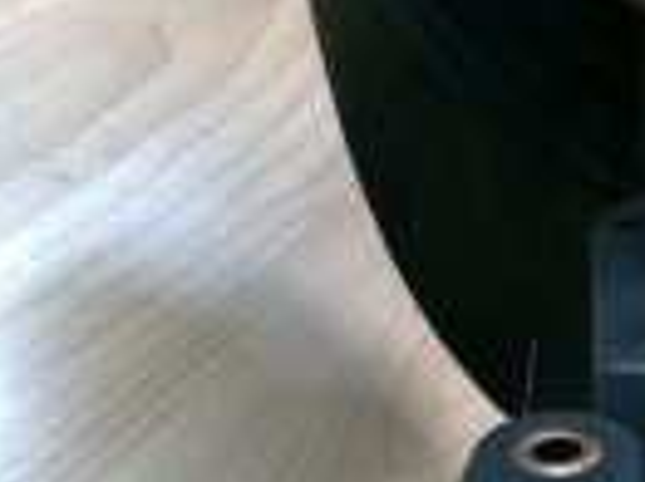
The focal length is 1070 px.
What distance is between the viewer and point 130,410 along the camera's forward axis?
238mm

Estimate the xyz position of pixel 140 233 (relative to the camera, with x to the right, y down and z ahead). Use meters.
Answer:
(-0.040, -0.002, 0.269)

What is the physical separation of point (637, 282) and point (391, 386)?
17.2 cm

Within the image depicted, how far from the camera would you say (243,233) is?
0.909ft

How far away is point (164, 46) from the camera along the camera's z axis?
314 millimetres

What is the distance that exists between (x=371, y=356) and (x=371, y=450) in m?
0.026

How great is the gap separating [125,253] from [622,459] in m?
0.205

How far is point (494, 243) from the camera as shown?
163 mm

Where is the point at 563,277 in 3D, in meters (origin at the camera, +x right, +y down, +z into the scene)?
(0.036, 0.006, 0.155)

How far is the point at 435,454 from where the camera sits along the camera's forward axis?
0.248 meters

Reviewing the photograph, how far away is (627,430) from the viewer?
0.233ft

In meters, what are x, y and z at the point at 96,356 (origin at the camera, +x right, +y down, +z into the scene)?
(-0.045, 0.024, 0.244)

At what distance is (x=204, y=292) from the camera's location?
0.860 ft

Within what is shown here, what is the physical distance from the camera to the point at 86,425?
0.765 feet

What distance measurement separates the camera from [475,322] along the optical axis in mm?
179

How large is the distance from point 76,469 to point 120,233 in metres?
0.062

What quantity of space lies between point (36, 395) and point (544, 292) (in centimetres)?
11.8
